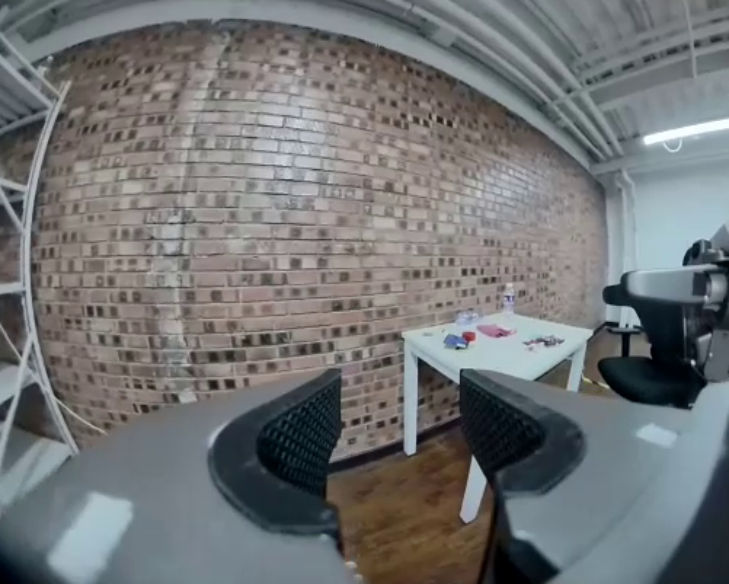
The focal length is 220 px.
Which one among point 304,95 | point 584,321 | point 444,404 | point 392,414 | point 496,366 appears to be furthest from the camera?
point 584,321

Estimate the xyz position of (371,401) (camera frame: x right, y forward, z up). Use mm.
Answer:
(25, 1074, -553)

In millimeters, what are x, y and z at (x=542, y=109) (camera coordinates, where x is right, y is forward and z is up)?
(1700, 1284, 1783)

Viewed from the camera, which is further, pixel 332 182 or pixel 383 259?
pixel 383 259

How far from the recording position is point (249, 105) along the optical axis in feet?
2.341

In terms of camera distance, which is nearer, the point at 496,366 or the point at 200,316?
the point at 496,366

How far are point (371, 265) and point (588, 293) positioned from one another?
2891 mm

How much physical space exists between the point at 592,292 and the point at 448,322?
8.581 ft

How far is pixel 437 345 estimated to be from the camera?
2.873 feet

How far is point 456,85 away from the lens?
992mm

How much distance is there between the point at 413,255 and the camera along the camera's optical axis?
1.048m

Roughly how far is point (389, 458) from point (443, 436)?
1.221 ft

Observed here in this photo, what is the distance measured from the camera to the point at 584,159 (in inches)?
65.27

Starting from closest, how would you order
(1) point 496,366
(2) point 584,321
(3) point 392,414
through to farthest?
(1) point 496,366 < (3) point 392,414 < (2) point 584,321

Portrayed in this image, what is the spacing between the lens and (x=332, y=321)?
0.962m

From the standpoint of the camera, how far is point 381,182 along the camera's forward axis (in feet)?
3.107

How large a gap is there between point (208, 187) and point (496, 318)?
5.181ft

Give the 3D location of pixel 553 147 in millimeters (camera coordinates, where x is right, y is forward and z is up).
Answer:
(1859, 1413, 1423)

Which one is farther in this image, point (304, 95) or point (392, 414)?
point (392, 414)

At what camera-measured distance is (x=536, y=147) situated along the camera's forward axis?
130.8 centimetres

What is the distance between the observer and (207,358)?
32.06 inches

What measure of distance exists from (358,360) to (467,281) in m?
0.744

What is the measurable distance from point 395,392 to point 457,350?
1.525ft
